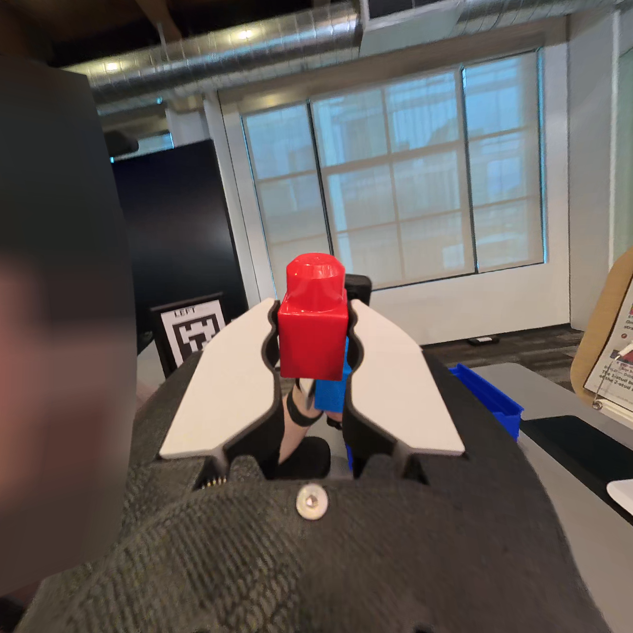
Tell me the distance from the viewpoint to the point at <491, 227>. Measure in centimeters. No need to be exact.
The depth is 287 centimeters.
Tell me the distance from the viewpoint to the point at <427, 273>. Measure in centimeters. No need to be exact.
The depth is 299 centimeters.
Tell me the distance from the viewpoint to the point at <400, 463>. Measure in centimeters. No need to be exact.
The depth is 6 centimeters.
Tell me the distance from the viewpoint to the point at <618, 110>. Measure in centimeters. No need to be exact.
The depth is 232 centimeters.
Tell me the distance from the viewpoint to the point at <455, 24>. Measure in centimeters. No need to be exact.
The depth is 194 centimeters.
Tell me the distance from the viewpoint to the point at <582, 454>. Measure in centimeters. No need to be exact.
The depth is 44 centimeters.
